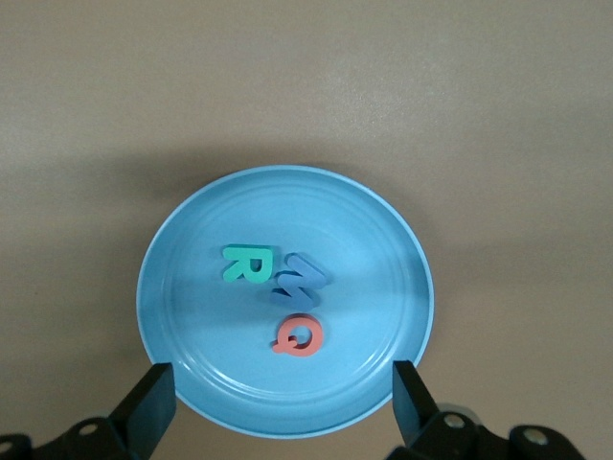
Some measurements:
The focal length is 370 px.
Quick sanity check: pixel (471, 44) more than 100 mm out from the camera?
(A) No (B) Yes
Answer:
(B) Yes
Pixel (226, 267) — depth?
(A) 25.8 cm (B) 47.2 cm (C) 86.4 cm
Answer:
(A) 25.8 cm
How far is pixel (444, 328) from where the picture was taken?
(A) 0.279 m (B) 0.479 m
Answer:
(A) 0.279 m
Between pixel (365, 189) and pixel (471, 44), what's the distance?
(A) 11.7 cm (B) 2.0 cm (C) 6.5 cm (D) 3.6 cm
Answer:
(A) 11.7 cm
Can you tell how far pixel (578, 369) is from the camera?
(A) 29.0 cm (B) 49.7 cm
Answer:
(A) 29.0 cm
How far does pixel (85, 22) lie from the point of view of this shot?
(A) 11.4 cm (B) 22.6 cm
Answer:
(B) 22.6 cm
